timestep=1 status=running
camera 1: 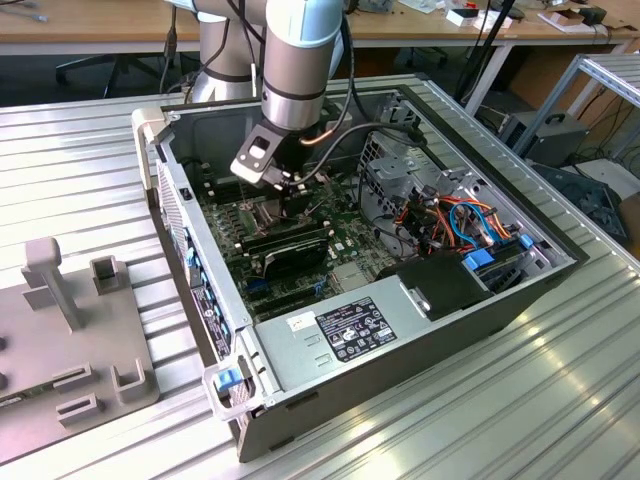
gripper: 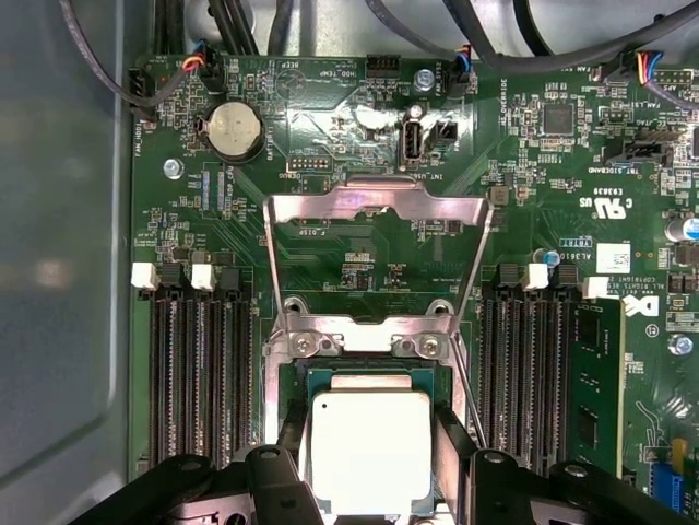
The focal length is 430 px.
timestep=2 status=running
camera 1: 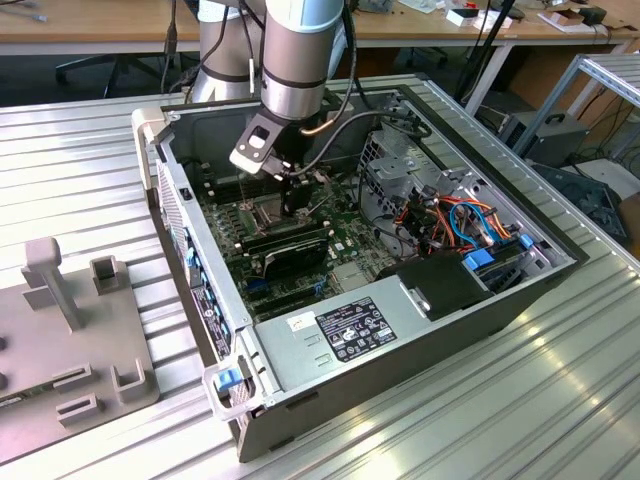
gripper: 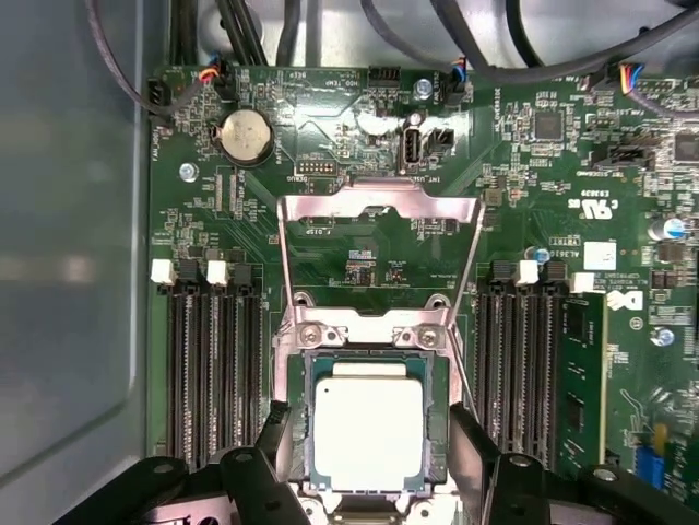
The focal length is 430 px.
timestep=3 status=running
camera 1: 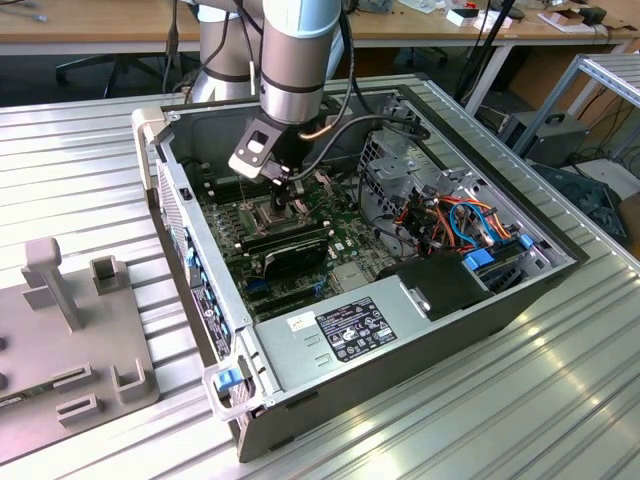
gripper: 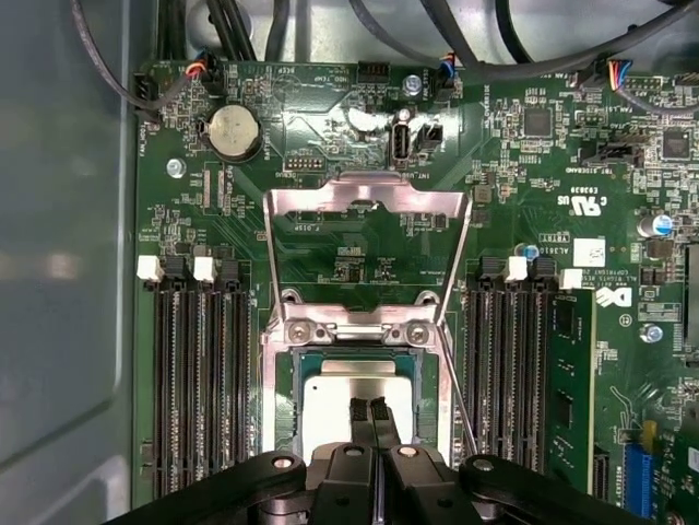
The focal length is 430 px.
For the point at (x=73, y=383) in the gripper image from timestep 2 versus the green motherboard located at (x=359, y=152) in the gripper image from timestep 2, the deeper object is the green motherboard located at (x=359, y=152) in the gripper image from timestep 2.
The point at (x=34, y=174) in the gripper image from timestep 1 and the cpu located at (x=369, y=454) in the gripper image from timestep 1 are 13.9 cm apart.
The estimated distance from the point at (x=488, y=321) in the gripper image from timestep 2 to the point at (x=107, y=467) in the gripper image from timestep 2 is 15.5 cm.
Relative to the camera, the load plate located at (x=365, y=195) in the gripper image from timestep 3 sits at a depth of 12.6 cm.
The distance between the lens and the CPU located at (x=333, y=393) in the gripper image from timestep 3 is 16.9 cm.
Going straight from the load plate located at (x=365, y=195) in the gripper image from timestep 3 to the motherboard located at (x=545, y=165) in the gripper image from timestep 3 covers 9.6 cm.
